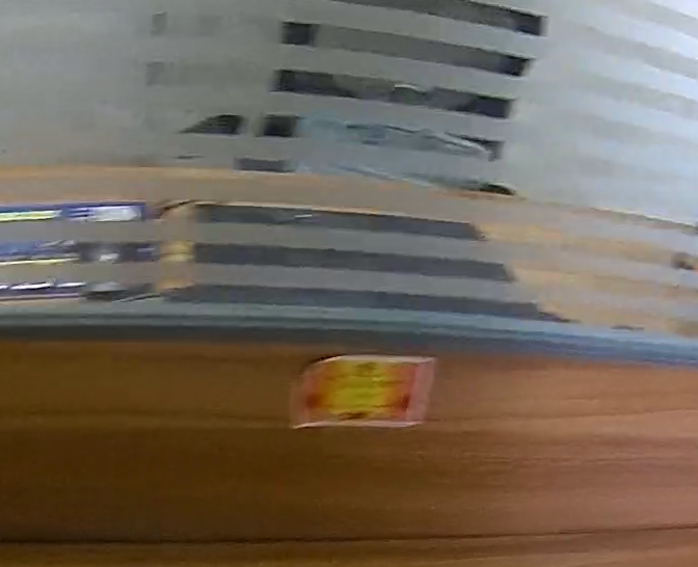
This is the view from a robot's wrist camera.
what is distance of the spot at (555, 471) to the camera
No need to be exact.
around 433 mm
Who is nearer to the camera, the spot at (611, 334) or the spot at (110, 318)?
the spot at (110, 318)
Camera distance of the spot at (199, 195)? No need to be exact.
around 334 mm
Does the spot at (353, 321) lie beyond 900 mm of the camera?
nope
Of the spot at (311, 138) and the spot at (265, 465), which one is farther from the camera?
the spot at (265, 465)
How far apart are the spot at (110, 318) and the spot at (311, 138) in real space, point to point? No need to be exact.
around 120 mm
